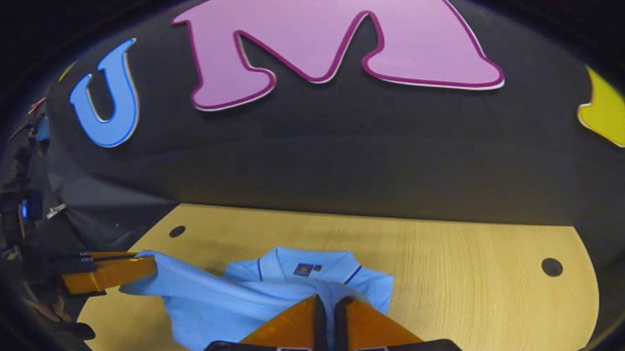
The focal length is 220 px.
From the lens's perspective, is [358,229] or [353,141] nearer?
[353,141]

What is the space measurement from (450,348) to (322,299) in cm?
9.6

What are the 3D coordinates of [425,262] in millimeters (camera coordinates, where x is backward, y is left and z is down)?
(-307, -201, 164)

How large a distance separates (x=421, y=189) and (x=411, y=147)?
102mm

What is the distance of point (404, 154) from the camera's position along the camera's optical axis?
27.8 cm

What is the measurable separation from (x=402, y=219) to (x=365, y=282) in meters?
0.19

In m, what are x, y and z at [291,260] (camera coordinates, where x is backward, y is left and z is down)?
(-0.371, 0.041, 0.179)

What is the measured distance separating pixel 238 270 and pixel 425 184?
1.253 feet

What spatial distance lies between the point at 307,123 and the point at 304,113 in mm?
18

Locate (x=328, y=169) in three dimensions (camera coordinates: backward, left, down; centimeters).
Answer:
(-34.3, -2.5, -1.2)

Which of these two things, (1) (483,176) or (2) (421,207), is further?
(2) (421,207)

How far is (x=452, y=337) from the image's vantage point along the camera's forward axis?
0.505 ft

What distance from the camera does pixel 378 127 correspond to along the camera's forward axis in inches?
10.07

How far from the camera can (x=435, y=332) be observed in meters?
0.17

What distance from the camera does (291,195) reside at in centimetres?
43.3

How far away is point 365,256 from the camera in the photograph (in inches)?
13.92

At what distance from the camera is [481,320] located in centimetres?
15.7

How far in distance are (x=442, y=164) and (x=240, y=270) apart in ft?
1.34

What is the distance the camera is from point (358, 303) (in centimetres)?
10.9

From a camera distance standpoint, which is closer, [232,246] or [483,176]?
[483,176]

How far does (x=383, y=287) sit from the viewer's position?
0.897ft
